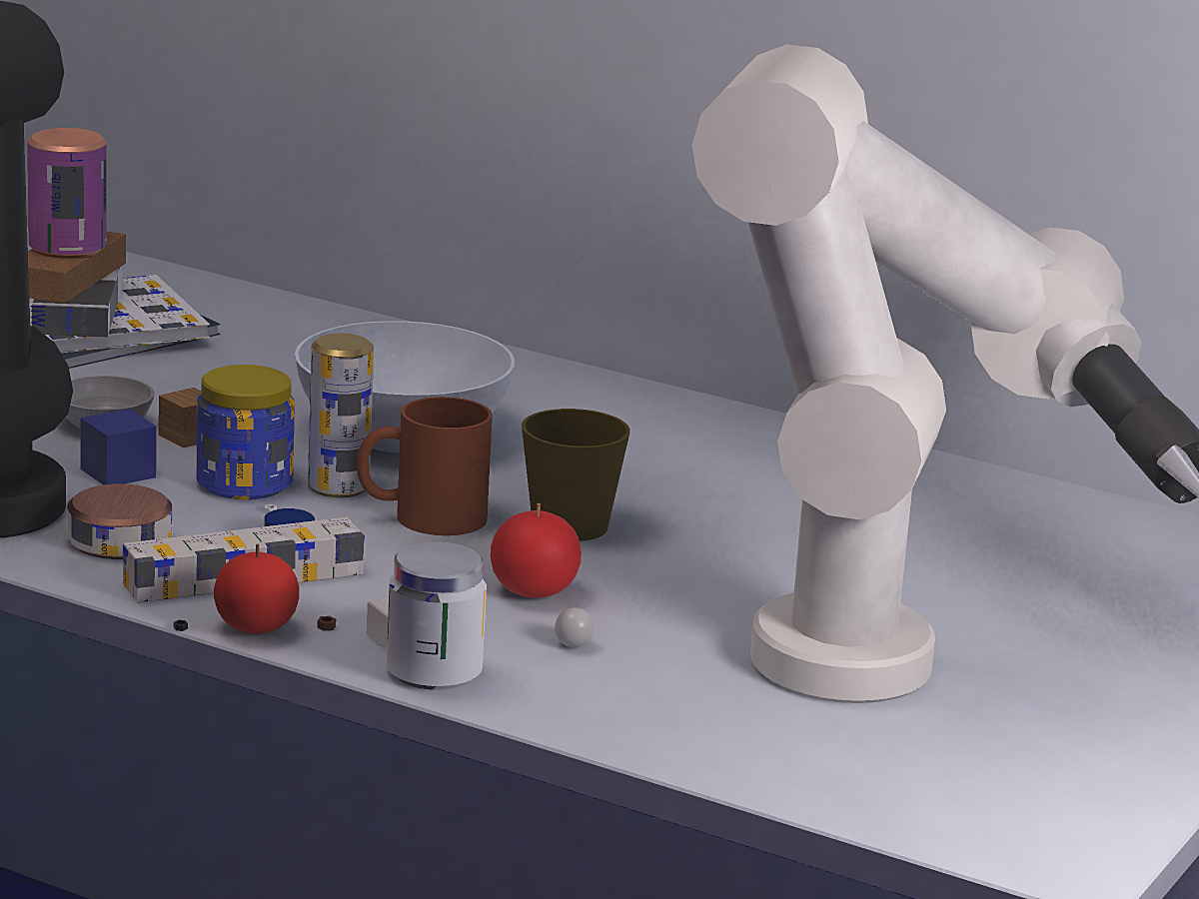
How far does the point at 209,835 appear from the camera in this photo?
11.354 feet

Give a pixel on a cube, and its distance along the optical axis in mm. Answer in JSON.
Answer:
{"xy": [118, 448], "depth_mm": 2660}

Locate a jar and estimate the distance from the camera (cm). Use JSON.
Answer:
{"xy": [245, 432], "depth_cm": 263.0}

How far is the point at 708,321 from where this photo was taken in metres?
2.948

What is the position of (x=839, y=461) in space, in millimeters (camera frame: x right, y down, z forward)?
(177, 9, 2296)

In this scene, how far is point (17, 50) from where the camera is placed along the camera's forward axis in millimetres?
2450

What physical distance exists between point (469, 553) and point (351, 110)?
2.829 feet

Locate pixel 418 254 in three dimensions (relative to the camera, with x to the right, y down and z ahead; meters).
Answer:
(-0.180, -0.194, 3.092)

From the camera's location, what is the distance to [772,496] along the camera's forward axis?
2735 mm

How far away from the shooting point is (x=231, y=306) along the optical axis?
10.273 feet

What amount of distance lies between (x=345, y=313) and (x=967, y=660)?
0.932 metres

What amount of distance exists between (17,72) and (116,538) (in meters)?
0.381

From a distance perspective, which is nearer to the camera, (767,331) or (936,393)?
(936,393)

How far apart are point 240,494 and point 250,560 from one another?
0.269 metres

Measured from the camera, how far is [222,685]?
3.387 metres

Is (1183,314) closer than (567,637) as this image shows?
No

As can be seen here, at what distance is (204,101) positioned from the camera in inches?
124.72

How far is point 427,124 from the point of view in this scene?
3.041 m

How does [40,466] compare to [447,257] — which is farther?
[447,257]
